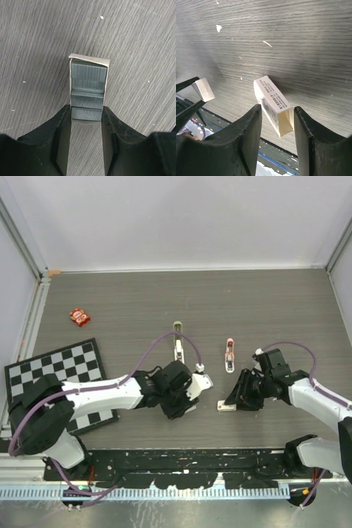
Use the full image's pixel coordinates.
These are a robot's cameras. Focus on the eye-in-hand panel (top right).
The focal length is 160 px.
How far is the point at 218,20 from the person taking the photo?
165mm

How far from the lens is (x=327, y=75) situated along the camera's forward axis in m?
0.116

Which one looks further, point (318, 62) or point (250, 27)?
point (250, 27)

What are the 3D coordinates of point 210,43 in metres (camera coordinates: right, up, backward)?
(-0.066, 0.055, -0.203)

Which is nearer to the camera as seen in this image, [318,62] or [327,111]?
[318,62]

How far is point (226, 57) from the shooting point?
0.196 meters

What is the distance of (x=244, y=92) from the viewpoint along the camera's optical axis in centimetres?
22.0

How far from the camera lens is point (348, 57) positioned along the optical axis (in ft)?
0.321

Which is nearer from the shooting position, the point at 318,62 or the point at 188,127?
the point at 318,62

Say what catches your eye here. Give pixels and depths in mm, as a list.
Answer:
- empty box (273,104): 132 mm

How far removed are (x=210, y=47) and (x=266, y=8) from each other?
0.377 ft

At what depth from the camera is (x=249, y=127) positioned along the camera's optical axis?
9.2 centimetres

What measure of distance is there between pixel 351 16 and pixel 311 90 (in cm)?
6.8

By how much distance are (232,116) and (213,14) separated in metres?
0.199

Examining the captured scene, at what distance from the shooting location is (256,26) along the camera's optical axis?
13.5 centimetres

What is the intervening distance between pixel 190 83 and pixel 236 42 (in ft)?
0.366

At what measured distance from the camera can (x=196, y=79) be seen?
0.807ft

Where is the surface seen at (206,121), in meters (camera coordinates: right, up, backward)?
(-0.166, -0.097, -0.476)
